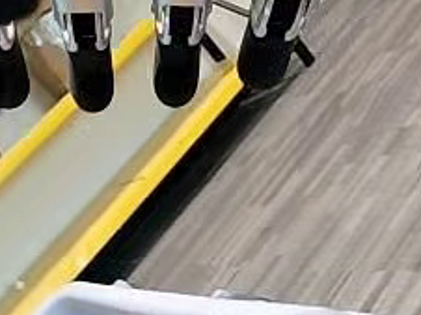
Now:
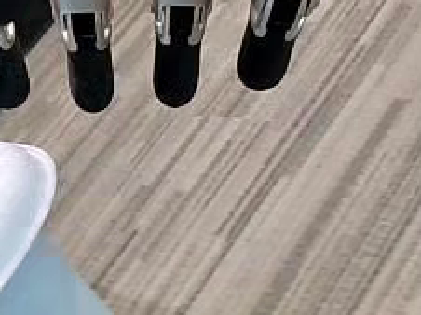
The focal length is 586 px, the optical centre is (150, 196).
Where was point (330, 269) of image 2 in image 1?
out of view
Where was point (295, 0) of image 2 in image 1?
on the gripper
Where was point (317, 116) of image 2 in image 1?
out of view
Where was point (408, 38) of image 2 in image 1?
out of view
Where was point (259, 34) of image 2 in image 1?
on the gripper
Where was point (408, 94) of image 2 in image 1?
out of view
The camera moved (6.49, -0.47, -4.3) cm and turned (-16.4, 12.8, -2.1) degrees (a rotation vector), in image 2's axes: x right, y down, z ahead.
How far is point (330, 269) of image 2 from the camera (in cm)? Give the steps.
Same point in image 1: out of view, so can't triangulate
Depth: about 67.2 cm
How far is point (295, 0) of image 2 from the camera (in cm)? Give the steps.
Same point in image 1: it moves with the camera, so can't triangulate
Depth: about 14.2 cm
